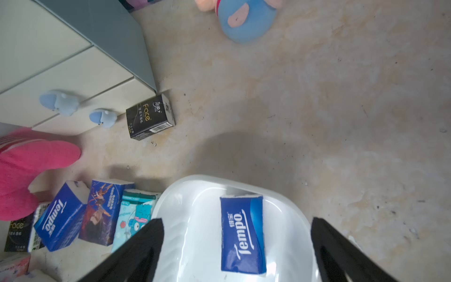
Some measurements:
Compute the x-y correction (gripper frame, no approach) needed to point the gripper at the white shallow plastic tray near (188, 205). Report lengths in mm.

It's 58 mm left and 84 mm down.

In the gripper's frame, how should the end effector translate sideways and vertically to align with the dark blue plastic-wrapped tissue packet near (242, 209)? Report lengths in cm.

Move 1.2 cm right and 5.9 cm down.

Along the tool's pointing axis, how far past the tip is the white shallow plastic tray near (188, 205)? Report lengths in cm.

It's 9.1 cm.

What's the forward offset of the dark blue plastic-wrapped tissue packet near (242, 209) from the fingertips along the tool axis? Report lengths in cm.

6.4 cm more.

